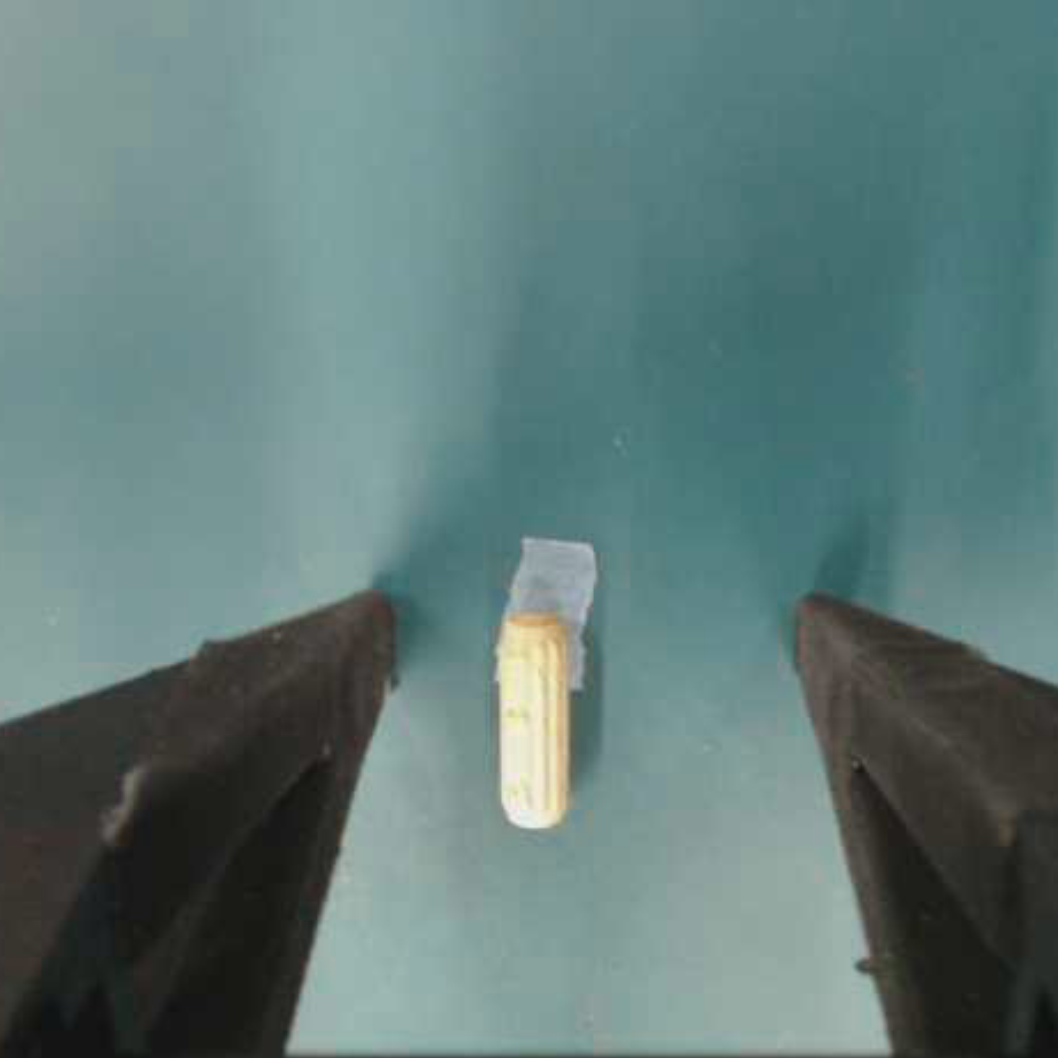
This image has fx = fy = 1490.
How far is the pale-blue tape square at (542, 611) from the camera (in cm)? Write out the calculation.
Actual size ≈ 1.0 cm
Opposite edges: (507, 607), (589, 618)
Size in the image = sqrt((589 - 507)^2 + (618 - 607)^2) = 83 px
Depth = focal length * actual size / size in the image = 1490 * 1.0 / 83 = 18.0 cm
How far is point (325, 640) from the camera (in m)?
0.134
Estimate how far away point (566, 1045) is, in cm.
20.0
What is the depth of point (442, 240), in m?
0.172
